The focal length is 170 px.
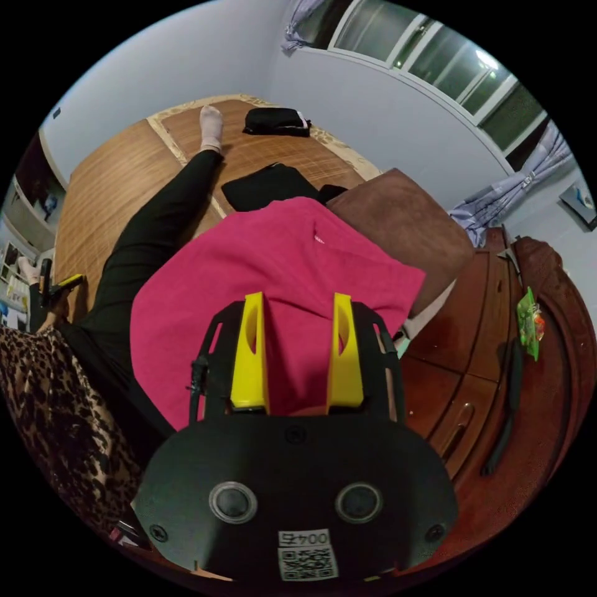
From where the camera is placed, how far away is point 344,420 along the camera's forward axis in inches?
1.87

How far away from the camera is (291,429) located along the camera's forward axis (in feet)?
0.15

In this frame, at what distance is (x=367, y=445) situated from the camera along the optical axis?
0.04 m

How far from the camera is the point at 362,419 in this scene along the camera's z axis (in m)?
0.05

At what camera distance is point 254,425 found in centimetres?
4.6

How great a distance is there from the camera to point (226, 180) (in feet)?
1.60

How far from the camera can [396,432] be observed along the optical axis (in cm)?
4.3

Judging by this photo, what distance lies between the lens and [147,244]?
311mm

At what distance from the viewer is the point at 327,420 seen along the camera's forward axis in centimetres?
4.8
